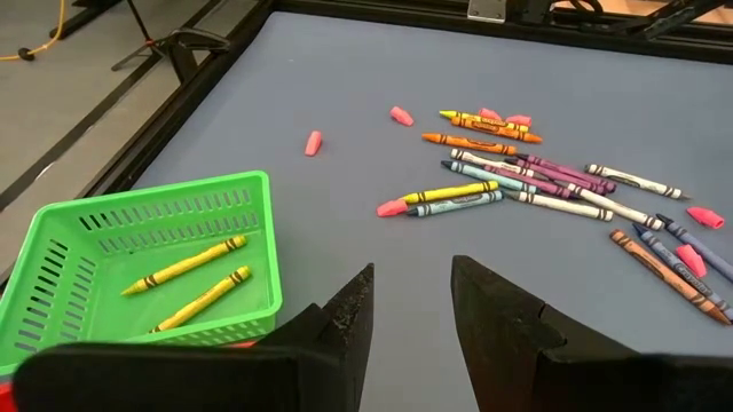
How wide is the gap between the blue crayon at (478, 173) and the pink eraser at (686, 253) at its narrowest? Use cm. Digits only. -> 11
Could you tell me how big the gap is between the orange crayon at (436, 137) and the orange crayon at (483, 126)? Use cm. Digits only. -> 2
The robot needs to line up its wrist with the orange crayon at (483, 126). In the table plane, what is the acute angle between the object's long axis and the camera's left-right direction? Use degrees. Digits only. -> 20
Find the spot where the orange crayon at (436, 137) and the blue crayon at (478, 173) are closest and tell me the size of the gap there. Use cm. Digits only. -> 3
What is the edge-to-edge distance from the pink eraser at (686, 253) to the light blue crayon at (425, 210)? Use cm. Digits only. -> 14
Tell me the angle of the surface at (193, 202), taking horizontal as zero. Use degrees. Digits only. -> 80
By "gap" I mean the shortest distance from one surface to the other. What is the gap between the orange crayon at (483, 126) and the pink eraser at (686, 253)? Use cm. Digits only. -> 15
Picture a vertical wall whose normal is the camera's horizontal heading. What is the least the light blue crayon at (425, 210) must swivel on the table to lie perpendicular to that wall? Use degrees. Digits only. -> 76
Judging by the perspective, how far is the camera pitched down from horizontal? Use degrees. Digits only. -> 52
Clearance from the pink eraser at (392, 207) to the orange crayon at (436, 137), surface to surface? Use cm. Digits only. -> 9
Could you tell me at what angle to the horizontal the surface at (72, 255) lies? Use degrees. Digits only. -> 76
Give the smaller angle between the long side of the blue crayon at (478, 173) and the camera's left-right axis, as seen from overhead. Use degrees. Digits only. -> 25
